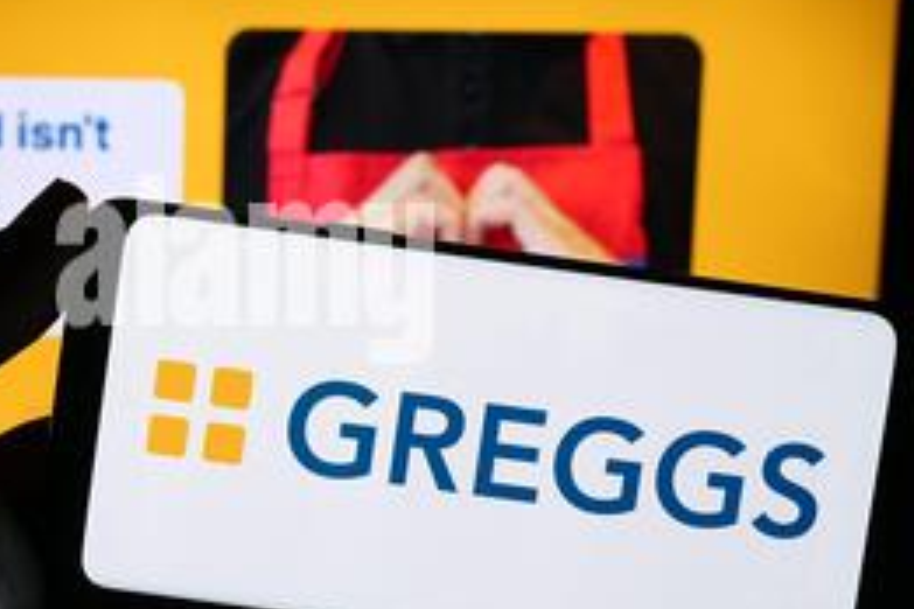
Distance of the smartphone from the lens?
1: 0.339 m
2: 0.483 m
1
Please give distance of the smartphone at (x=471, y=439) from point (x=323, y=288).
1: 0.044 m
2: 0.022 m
1
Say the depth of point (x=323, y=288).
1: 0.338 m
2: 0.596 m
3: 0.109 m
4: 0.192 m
1
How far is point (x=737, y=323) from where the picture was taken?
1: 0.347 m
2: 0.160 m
1
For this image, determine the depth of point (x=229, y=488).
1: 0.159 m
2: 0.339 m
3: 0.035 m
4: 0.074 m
2
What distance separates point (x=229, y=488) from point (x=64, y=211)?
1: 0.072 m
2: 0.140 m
1
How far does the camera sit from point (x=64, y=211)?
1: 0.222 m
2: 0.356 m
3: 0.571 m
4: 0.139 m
2
